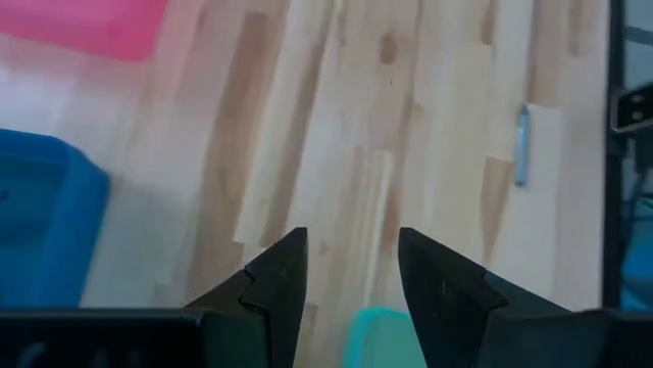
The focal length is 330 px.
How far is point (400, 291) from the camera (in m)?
0.31
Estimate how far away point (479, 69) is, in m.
0.36
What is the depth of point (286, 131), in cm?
32.1
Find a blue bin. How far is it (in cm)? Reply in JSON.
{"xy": [53, 184], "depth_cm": 28.7}
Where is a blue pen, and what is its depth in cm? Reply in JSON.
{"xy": [522, 139], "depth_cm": 34.5}
